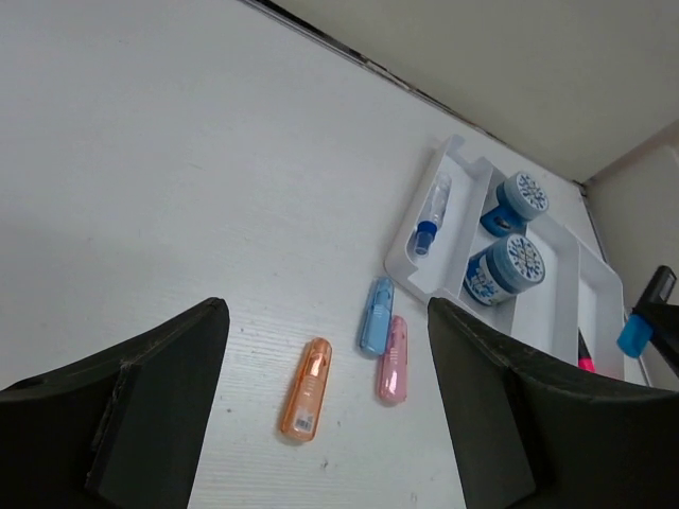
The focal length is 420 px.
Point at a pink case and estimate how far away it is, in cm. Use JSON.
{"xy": [393, 379], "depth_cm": 37.5}
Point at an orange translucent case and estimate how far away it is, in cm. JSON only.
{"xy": [300, 418], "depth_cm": 31.3}
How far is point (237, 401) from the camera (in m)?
0.308
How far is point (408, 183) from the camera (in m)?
0.532
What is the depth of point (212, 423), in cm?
29.3
